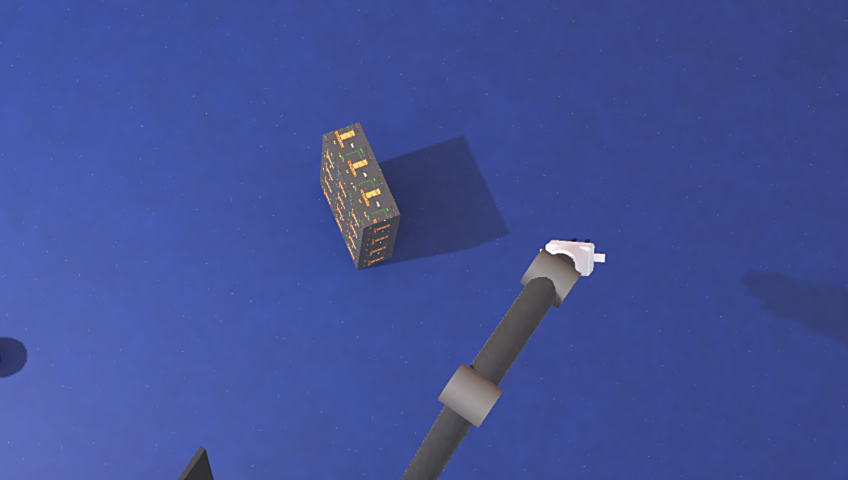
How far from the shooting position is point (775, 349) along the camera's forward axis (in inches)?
92.86

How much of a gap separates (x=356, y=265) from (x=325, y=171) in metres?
0.164

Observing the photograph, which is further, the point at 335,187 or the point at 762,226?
the point at 762,226

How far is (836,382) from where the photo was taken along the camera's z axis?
2.349 meters

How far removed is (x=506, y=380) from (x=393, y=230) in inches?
12.31

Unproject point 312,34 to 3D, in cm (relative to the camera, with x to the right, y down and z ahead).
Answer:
(-19.4, -35.8, 247.5)

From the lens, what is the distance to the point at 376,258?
2.321m

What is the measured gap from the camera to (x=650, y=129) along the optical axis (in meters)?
2.474

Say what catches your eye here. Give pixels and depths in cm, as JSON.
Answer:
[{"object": "box", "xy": [358, 195], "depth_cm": 216.4}]

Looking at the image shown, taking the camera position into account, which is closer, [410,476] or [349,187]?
[410,476]

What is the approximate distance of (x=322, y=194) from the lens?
7.798 feet

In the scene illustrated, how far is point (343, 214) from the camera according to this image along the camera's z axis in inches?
89.44

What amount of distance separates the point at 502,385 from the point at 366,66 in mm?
606

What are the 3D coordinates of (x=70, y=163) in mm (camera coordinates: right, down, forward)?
(-586, -127, 2354)

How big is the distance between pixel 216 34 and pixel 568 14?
0.624 metres

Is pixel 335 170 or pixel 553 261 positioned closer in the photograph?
pixel 553 261

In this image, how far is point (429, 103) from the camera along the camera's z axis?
8.042 feet

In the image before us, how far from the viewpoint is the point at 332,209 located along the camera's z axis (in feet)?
7.728
